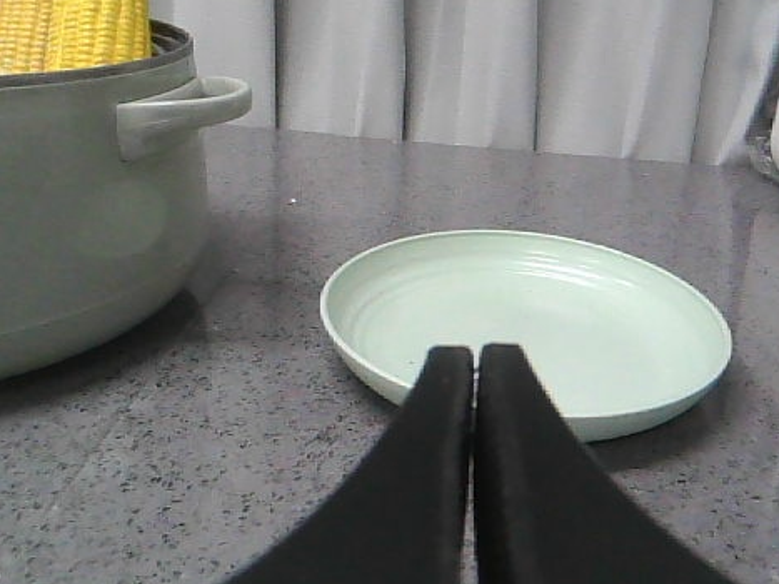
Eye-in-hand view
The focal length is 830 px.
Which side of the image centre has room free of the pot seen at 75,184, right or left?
right
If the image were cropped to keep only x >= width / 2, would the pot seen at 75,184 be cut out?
yes
